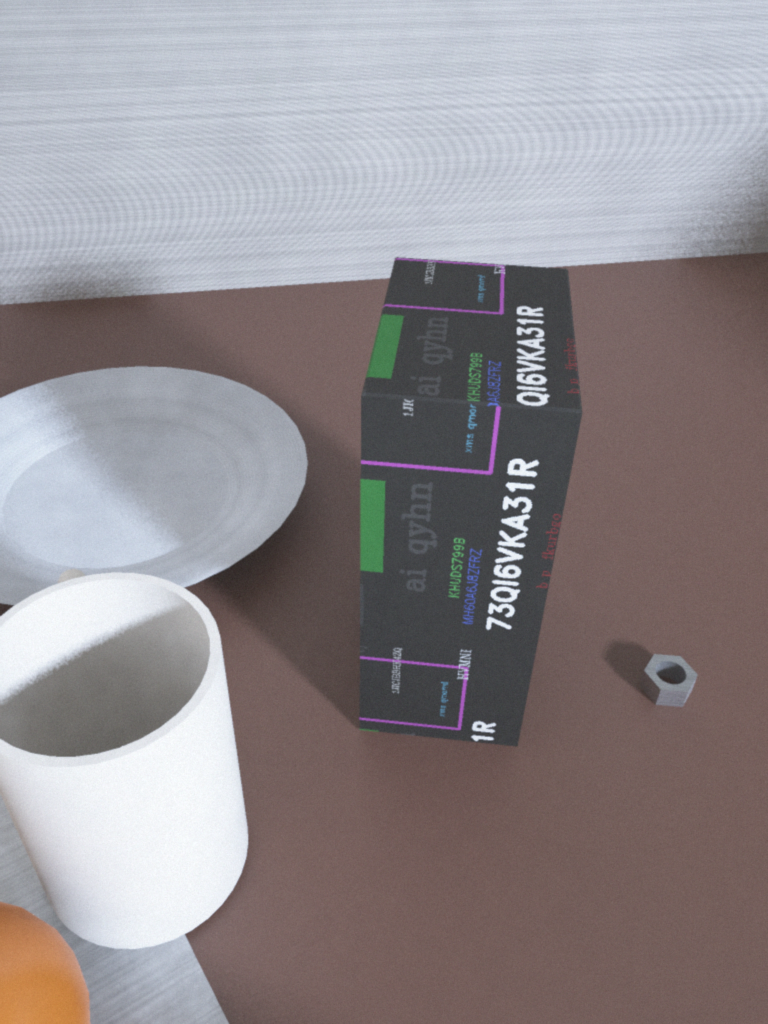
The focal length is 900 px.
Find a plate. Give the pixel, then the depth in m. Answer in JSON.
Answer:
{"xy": [140, 476], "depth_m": 0.481}

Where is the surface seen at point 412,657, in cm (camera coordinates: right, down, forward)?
(1.0, 5.4, 33.1)

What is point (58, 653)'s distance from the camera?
28.9cm

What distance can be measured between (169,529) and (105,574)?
17.0 cm

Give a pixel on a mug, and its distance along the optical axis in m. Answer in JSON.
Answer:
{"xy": [138, 803], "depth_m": 0.245}

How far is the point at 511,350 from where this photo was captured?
0.921 ft

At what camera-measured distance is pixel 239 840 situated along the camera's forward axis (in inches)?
12.00

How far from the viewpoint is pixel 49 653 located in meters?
0.29

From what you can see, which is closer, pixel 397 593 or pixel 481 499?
pixel 481 499

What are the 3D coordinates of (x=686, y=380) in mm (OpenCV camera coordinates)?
(194, -84, 575)

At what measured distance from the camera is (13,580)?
1.330ft

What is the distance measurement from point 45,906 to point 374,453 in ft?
0.62

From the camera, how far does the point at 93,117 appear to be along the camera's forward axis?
0.57 meters

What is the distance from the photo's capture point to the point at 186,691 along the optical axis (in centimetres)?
30.9

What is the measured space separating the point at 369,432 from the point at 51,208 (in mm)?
435

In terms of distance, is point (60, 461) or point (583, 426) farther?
point (583, 426)

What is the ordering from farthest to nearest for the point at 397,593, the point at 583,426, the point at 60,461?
the point at 583,426
the point at 60,461
the point at 397,593

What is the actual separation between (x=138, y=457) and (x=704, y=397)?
34.4 centimetres

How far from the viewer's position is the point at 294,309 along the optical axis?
0.64 metres
